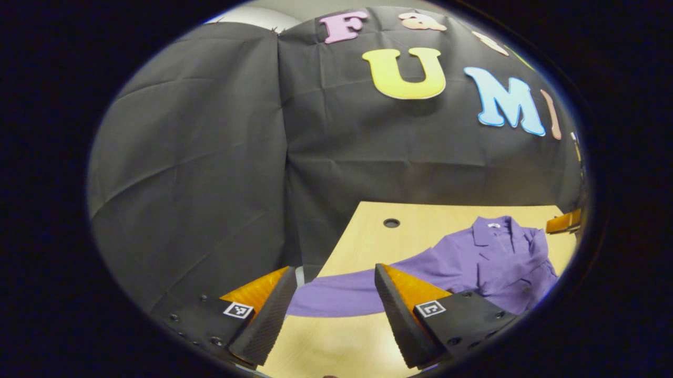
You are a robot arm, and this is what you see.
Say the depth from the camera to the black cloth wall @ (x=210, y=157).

Roughly 52.3 centimeters from the viewpoint.

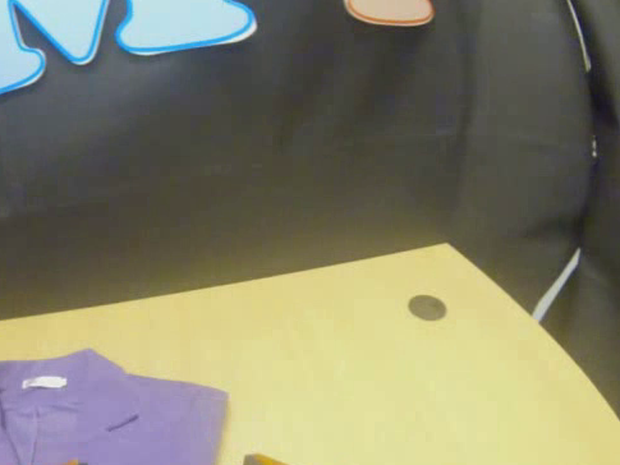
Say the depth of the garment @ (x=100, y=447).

Roughly 28.8 centimeters from the viewpoint.

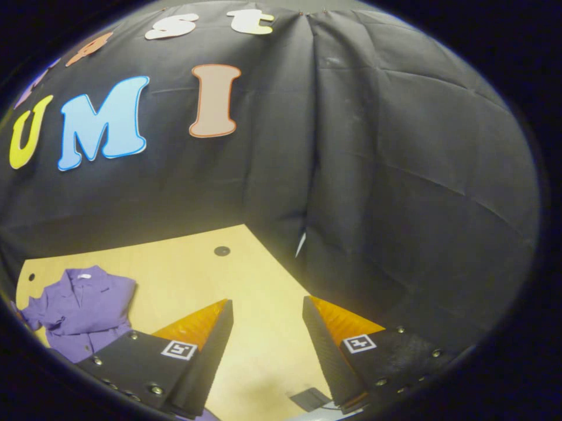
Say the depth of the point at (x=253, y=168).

Roughly 74.2 centimeters from the viewpoint.

